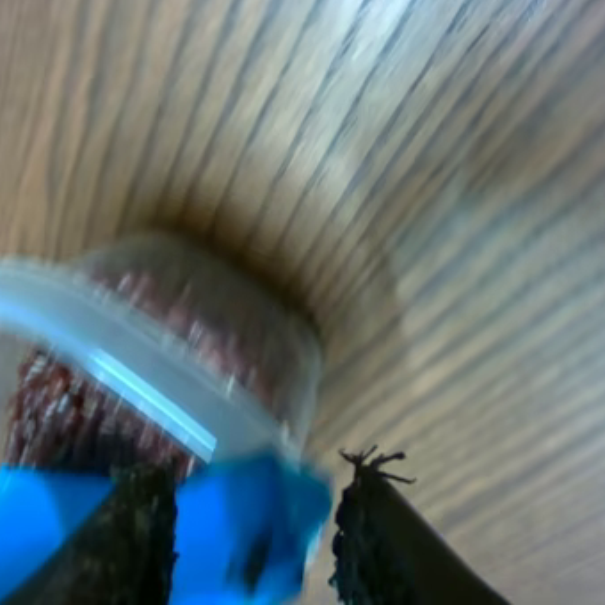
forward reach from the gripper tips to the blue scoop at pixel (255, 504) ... 0.8 cm.
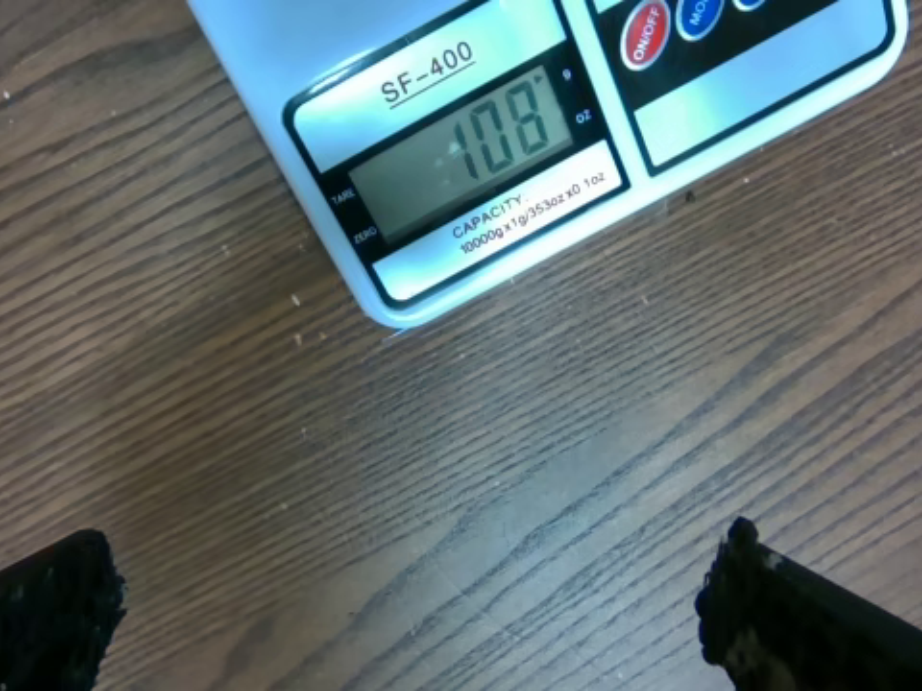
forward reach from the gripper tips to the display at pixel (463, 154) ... 8.2 cm.
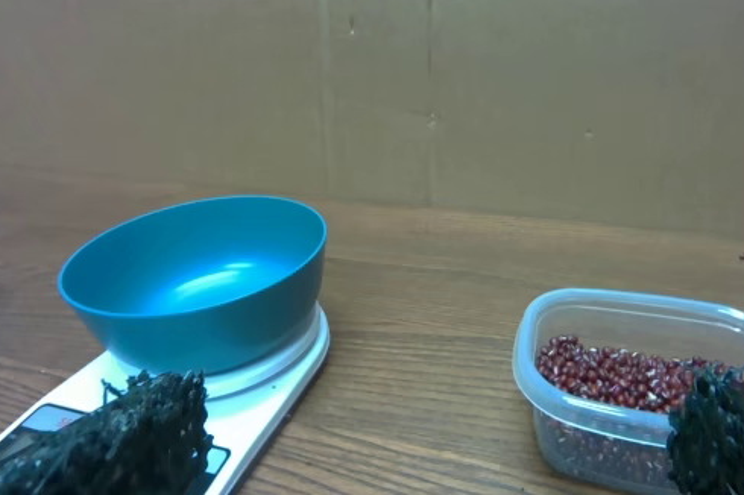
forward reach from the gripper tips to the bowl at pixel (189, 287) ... 26.2 cm.
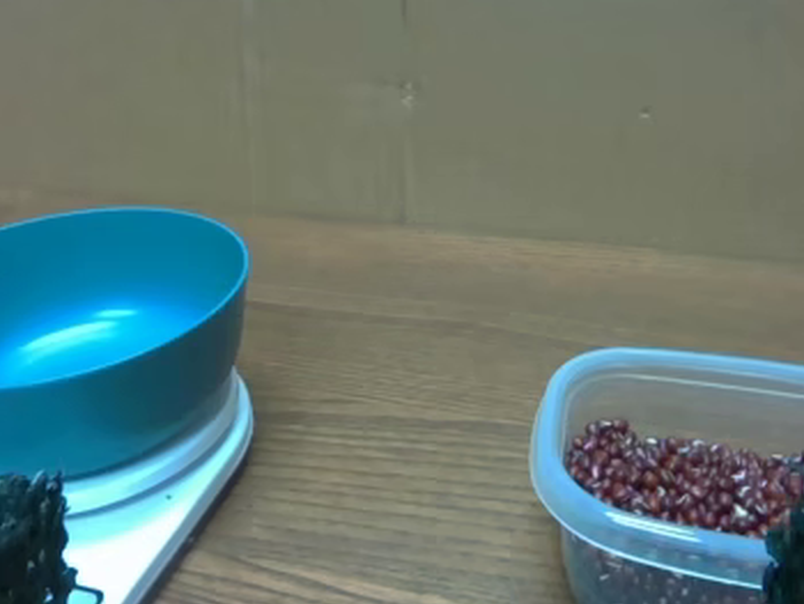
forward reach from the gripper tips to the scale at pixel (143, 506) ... 17.2 cm.
